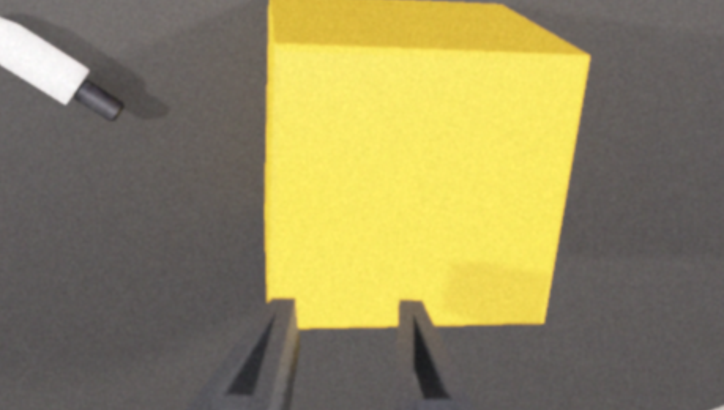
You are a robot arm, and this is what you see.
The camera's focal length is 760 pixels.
Depth to the block at (415, 160), please. Give it in millimetres. Roughly is fine.
It's about 138 mm away.
Let me know the depth of the plug at (41, 65). Give it in millimetres. Roughly is fine.
169 mm or so.
Distance from camera to the spot at pixel (710, 253): does it exceed 400 mm? Reply YES or NO.
NO.
